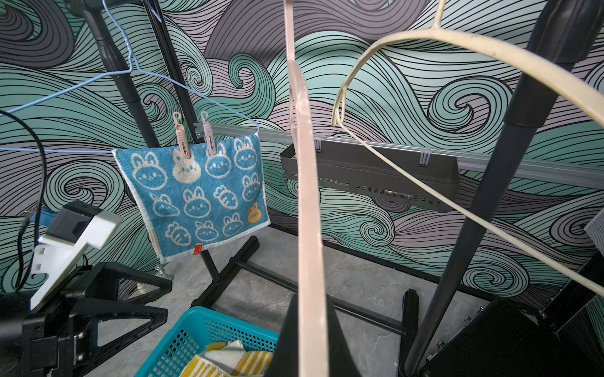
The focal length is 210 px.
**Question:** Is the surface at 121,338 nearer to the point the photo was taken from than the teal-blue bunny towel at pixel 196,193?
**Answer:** yep

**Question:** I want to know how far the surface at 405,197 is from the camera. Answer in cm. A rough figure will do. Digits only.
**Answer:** 45

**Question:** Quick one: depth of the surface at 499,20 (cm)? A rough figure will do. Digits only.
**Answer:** 37

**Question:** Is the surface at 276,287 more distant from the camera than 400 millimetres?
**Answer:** yep

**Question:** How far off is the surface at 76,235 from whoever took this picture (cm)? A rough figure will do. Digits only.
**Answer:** 21

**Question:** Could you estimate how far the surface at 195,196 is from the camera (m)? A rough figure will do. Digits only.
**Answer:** 0.43

